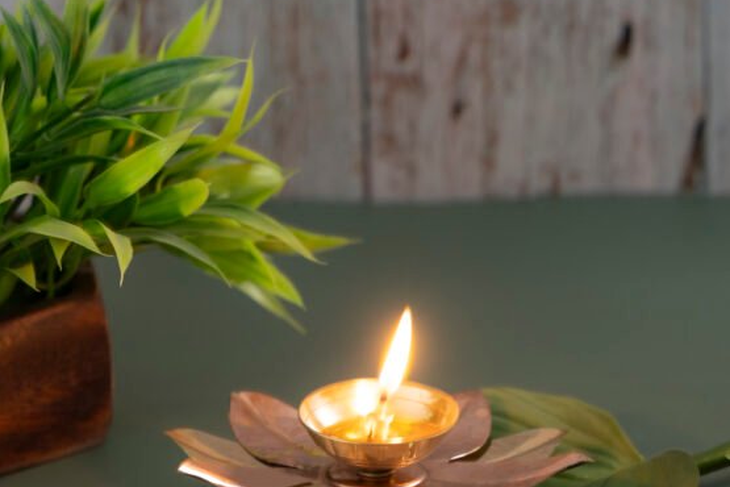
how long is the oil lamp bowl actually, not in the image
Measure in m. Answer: approximately 0.047 meters
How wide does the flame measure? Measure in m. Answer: approximately 0.008 meters
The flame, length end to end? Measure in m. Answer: approximately 0.029 meters
